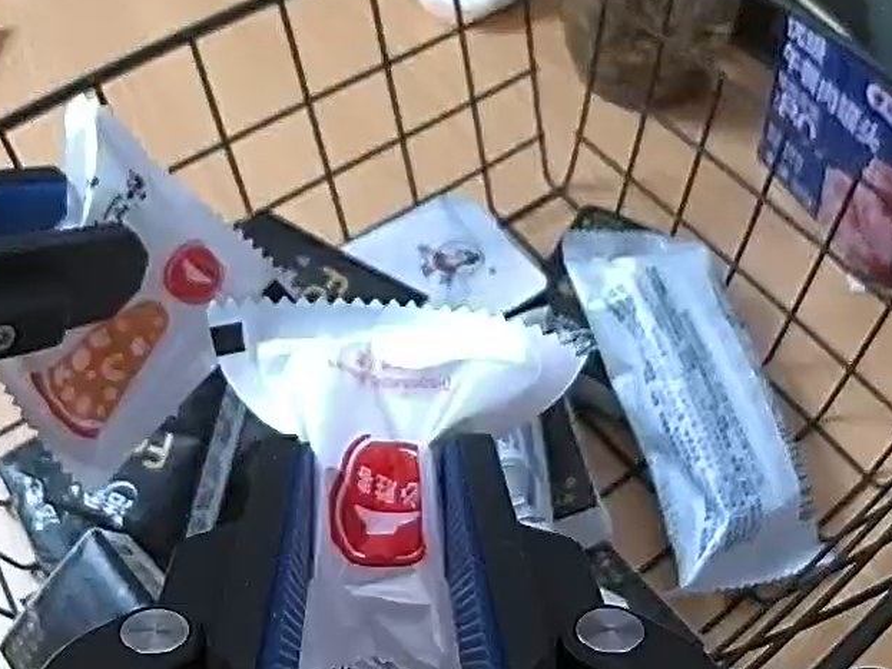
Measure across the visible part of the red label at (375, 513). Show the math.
Actual span ≈ 1.9 cm
Opposite edges: (371, 437), (379, 570)
Apparent span = √((379 - 371)² + (570 - 437)²) = 133 px
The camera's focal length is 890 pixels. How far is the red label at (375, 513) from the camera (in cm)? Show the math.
Distance = focal length × actual span / apparent span = 890 × 1.9 / 133 = 12.7 cm
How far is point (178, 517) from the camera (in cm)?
20.4
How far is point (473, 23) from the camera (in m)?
0.397
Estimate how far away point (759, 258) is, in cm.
29.5
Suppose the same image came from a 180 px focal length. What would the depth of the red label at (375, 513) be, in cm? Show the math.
Distance = focal length × actual span / apparent span = 180 × 1.9 / 133 = 2.6 cm
